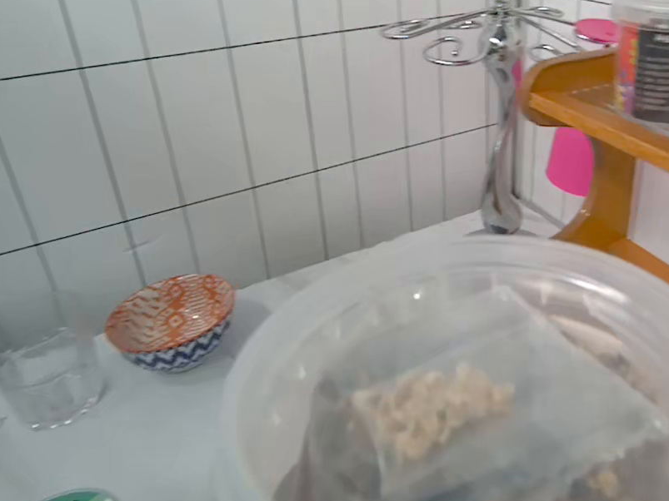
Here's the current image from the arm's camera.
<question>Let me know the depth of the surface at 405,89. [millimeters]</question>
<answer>775 millimeters</answer>
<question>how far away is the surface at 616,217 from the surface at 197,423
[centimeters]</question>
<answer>41.2 centimeters</answer>
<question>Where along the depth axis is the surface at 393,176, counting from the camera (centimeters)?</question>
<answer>83.1 centimeters</answer>
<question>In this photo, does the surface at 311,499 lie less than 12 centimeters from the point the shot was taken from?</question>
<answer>Yes</answer>
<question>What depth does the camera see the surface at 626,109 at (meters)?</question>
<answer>0.292 meters</answer>
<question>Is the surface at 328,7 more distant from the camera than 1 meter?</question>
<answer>No</answer>
